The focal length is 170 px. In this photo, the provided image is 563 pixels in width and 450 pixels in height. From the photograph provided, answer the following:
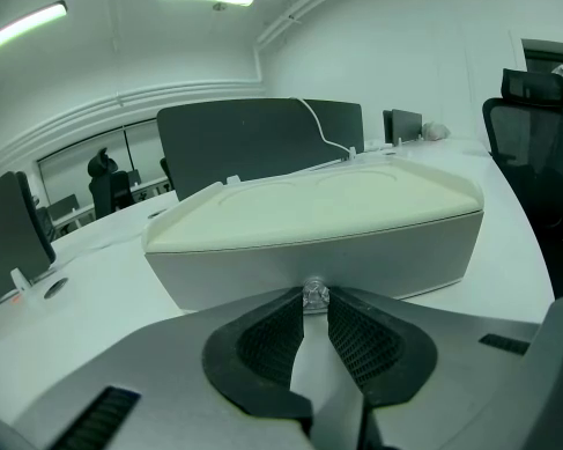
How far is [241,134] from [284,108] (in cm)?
16.9

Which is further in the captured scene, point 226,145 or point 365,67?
point 365,67

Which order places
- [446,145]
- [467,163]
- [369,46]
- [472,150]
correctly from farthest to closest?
[369,46] → [446,145] → [472,150] → [467,163]

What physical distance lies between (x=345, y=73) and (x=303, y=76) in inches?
32.23

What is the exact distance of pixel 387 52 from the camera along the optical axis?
118.8cm

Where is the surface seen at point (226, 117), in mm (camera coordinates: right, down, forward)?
(-151, -267, 396)

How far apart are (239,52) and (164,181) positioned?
276.3 centimetres

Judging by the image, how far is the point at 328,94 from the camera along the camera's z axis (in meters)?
2.070

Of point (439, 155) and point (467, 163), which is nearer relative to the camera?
point (467, 163)

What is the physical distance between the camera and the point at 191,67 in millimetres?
2216

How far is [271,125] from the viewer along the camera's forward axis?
467 millimetres

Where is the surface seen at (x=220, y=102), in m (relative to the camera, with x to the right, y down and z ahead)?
(-0.165, -0.299, 0.374)

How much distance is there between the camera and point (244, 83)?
2542 mm

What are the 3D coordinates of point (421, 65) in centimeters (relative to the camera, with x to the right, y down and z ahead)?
(141.1, -168.1, 100.4)

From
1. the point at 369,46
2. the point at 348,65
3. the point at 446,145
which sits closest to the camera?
the point at 446,145

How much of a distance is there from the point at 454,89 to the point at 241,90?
10.975ft

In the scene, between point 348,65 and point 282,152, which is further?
point 348,65

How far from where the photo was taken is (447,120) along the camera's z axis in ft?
3.568

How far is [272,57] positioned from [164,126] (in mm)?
3723

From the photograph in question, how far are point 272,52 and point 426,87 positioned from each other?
9.631 feet

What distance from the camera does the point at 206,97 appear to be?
2.589 metres

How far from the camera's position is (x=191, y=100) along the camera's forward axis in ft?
8.163

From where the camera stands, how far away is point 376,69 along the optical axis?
1406 millimetres
